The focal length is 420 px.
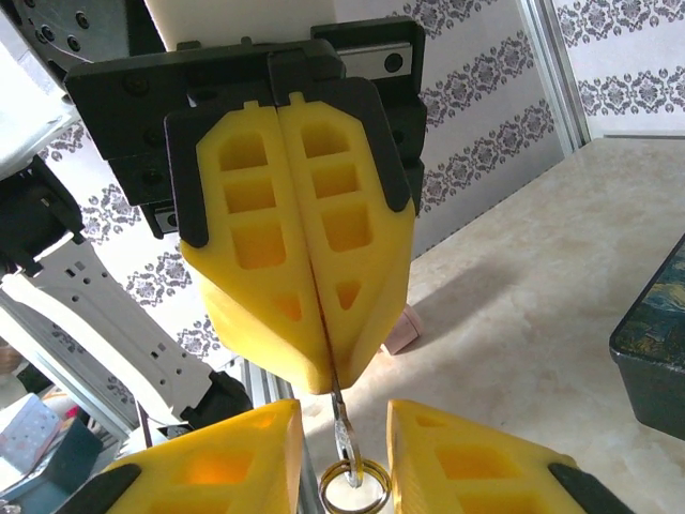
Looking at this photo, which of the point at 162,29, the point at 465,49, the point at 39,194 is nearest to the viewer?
the point at 162,29

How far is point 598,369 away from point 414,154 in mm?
358

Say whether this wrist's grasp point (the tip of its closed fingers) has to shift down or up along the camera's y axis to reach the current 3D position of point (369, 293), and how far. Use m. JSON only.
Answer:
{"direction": "up", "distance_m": 0.028}

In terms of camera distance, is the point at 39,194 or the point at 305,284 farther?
the point at 39,194

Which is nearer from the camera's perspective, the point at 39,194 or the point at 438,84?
the point at 39,194

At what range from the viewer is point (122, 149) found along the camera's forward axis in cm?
11.8

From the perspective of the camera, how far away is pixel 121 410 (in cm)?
68.8

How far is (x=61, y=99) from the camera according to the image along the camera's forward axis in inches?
8.43

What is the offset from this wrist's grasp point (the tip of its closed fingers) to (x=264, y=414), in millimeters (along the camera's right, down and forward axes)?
(-17, -5, -12)

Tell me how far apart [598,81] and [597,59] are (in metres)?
0.040

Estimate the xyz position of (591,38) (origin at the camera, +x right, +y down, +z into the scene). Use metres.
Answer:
(0.415, -0.368, 0.697)

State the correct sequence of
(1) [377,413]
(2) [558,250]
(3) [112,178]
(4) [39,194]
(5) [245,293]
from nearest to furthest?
(5) [245,293] → (4) [39,194] → (1) [377,413] → (2) [558,250] → (3) [112,178]

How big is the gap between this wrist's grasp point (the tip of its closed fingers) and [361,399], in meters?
0.453

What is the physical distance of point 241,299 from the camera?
0.267ft

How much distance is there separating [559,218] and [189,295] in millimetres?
617

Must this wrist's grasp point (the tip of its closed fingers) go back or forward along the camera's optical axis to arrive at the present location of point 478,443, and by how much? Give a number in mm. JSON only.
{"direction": "back", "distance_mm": 23}

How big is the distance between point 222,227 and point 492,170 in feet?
2.678

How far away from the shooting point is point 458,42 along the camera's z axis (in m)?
0.733

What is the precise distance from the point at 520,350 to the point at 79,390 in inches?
25.47

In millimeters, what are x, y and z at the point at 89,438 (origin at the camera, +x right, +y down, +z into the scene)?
(-418, 297, 678)

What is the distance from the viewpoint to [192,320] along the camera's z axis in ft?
2.446

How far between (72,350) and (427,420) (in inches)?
28.86

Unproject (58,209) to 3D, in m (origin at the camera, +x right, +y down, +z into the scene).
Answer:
(-0.250, -0.042, 0.362)

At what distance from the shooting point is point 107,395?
67.6cm

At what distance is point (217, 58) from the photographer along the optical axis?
0.108m

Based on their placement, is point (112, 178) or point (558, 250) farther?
point (112, 178)

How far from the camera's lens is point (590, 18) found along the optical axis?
0.679m
